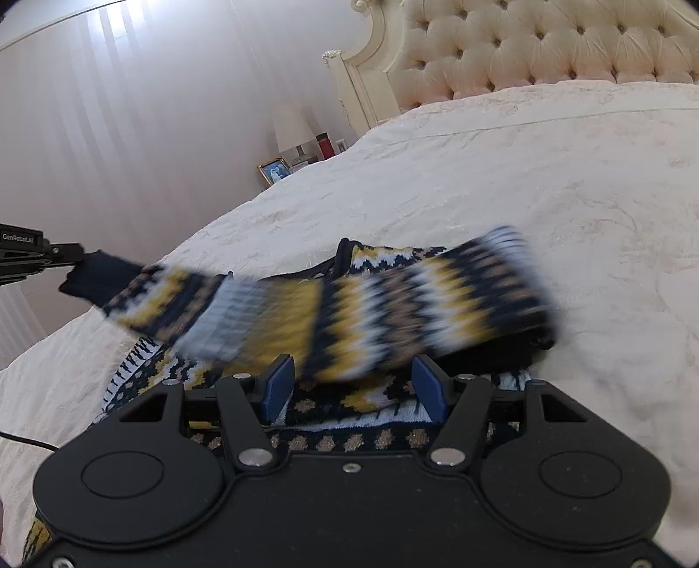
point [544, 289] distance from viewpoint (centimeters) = 19
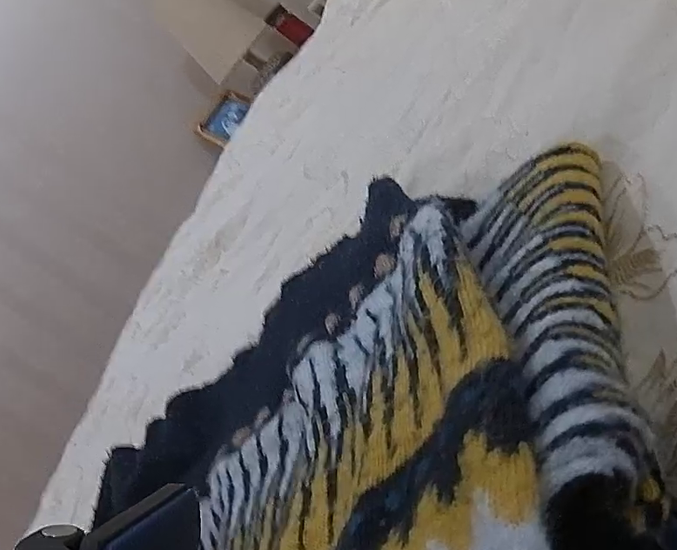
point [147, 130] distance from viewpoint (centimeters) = 159
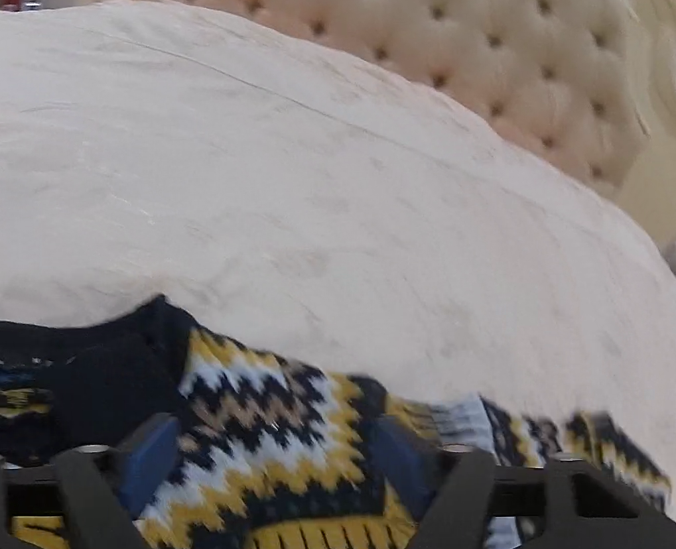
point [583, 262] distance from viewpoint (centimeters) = 68
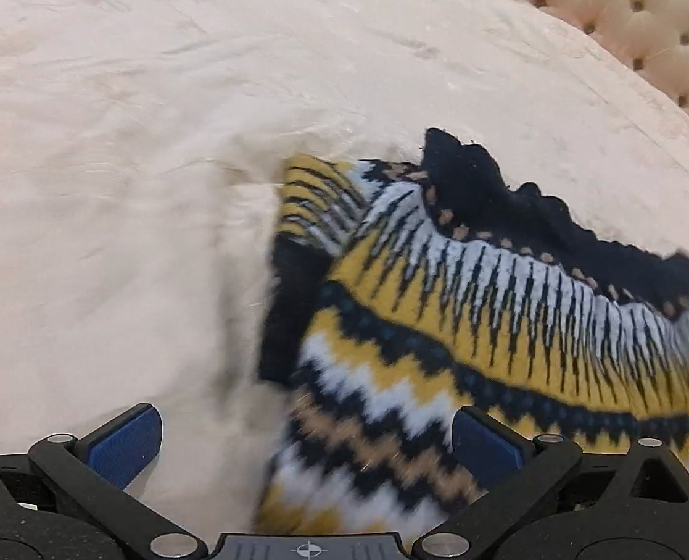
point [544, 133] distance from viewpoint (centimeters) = 43
